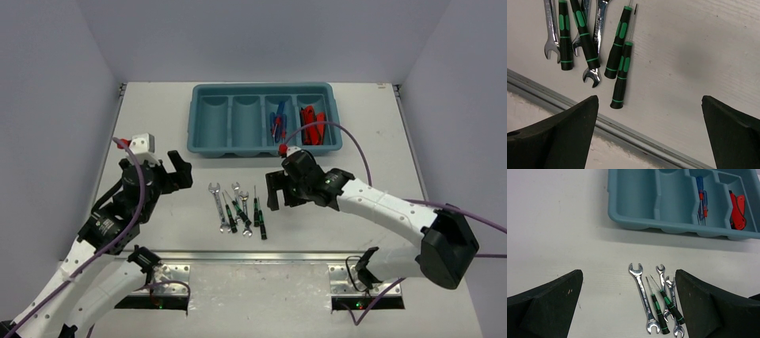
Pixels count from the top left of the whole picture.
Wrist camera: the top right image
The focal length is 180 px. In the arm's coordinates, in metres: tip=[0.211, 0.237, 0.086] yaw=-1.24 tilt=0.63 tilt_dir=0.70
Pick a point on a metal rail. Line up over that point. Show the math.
Metal rail: pixel (639, 136)
Going straight down, the gripper lands at: (668, 71)
Offset right in the picture ≈ -0.044 m
Offset up in the picture ≈ -0.107 m
Picture right, in the arm's axes = (cos(yaw), sin(yaw)) = (cos(-1.24), sin(-1.24)) = (0.325, -0.946)
Picture up, in the arm's axes = (-sin(yaw), cos(yaw)) = (0.946, 0.325)
Move = offset right × picture right + offset up × picture up = -0.044 × (0.325, -0.946) + (-0.107) × (0.946, 0.325) = (-0.116, 0.007) m
Goal = tip + move = (0.211, 0.237) + (-0.116, 0.007) = (0.095, 0.244) m
Length of the move = √((-0.116)² + 0.007²) = 0.116 m
Already lined up (within 0.02 m)? 0.116 ≥ 0.02, so no
